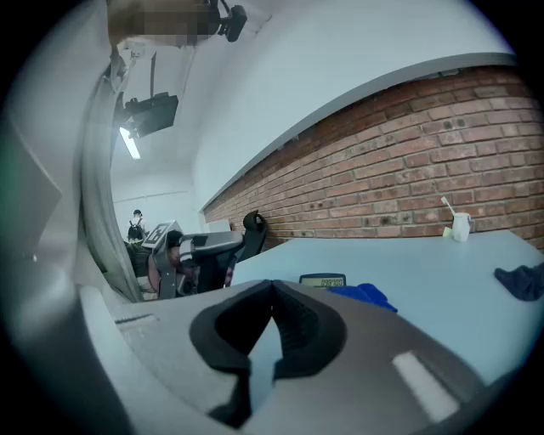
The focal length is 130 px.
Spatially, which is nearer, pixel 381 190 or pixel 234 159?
pixel 381 190

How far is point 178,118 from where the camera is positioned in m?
1.781

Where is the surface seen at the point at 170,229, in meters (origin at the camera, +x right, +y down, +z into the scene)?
(-0.180, 0.022, 0.192)

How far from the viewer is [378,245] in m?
0.472

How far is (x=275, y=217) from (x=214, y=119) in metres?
1.663

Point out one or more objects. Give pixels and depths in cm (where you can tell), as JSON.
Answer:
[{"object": "calculator", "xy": [323, 279], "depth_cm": 29.0}, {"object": "cloth", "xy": [363, 294]}]

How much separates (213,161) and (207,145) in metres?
0.442

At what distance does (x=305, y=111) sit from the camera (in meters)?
0.540

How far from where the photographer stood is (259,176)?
1165 mm

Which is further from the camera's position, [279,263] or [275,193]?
[275,193]

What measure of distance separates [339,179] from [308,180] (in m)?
0.199

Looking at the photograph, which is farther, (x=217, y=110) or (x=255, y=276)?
(x=217, y=110)

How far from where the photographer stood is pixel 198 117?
1973 mm

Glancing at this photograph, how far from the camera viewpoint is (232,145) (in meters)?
1.182

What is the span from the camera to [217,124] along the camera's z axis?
1.420 meters

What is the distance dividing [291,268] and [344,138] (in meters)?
0.695

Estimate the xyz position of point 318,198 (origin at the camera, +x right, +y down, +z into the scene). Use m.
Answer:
(0.279, -0.116, 0.756)

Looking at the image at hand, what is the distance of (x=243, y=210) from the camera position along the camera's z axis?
60.11 inches
